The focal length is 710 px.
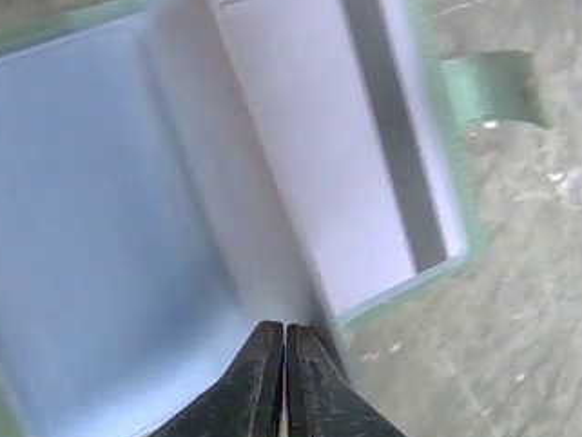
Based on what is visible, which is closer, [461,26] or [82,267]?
[82,267]

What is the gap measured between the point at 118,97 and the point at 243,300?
5.8cm

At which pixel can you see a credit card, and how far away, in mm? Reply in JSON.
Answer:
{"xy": [223, 147], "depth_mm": 161}

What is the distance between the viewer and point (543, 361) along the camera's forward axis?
248 mm

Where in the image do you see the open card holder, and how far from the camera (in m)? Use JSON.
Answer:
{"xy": [13, 238], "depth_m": 0.157}

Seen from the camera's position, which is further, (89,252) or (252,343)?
(89,252)

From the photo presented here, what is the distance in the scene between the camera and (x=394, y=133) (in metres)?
0.20

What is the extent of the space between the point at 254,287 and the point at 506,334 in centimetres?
10.8

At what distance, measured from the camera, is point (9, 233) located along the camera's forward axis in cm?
15.7

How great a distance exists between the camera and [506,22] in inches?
9.21

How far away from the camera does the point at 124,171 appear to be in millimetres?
169

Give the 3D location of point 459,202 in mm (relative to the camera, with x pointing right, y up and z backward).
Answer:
(53, 5, -223)

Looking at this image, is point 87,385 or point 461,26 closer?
point 87,385

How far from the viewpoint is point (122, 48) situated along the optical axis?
0.564 feet

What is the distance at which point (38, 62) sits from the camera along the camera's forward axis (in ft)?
0.53

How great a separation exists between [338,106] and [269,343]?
86mm

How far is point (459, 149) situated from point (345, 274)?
5.9 cm

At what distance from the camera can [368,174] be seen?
19.9 cm

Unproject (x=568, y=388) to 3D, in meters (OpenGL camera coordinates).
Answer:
(0.101, -0.062, -0.255)
